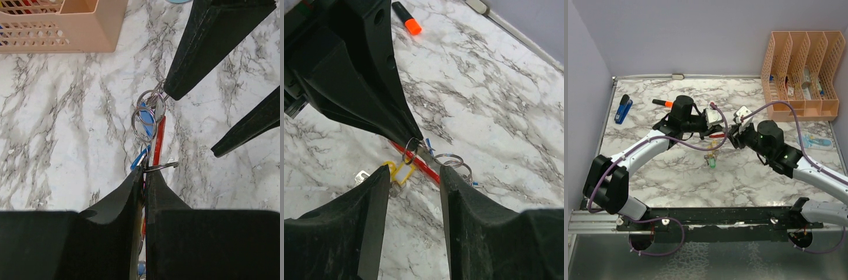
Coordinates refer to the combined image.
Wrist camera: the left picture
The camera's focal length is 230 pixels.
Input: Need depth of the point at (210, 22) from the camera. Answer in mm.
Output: 85 mm.
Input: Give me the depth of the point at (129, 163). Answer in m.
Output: 0.351 m.
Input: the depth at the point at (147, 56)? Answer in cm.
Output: 41.4 cm.
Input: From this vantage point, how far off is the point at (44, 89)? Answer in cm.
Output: 44.7 cm.
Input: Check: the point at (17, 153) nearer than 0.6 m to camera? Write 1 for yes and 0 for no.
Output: 1
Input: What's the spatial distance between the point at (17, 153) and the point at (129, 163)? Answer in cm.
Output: 20.6 cm.
